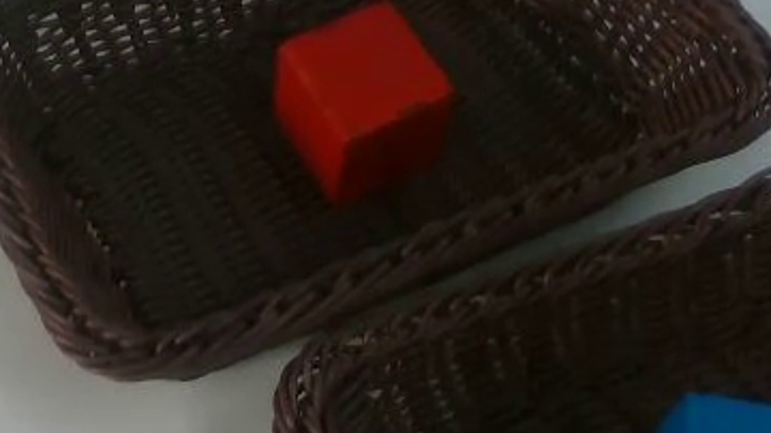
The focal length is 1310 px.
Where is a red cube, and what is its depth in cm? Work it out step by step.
Pixel: (363, 95)
Edges: (327, 25), (402, 177)
Size in the image = sqrt((402 - 327)^2 + (177 - 25)^2) = 169 px
Actual size: about 6.6 cm
Depth = focal length * actual size / size in the image = 1310 * 6.6 / 169 = 51.2 cm
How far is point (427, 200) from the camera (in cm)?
52.0
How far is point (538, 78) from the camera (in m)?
0.558
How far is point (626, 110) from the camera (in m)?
0.543
